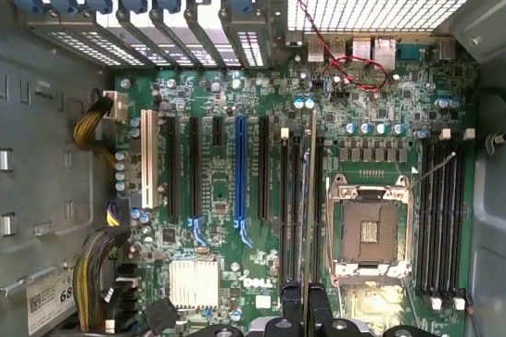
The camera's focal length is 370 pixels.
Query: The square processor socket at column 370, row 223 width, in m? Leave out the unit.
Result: 0.049
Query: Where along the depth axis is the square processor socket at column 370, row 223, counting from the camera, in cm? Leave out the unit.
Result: 32.8
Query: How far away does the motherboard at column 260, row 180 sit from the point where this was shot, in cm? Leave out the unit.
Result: 32.3
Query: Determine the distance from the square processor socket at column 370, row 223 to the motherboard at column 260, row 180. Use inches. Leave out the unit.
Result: 4.2
